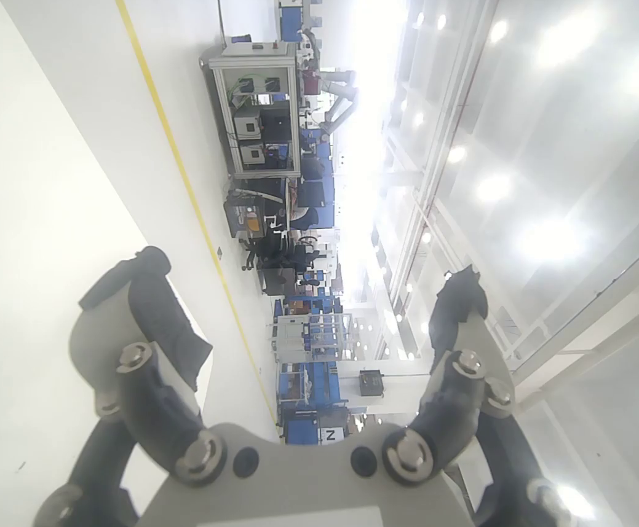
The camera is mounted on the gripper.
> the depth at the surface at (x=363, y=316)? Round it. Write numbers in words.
seven hundred fifty centimetres
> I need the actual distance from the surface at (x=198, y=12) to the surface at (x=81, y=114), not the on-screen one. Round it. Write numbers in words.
two hundred seven centimetres
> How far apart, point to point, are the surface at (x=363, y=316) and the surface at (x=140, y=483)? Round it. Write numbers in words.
seven hundred twenty-three centimetres
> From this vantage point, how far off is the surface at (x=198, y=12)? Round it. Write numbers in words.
two hundred fifty-two centimetres
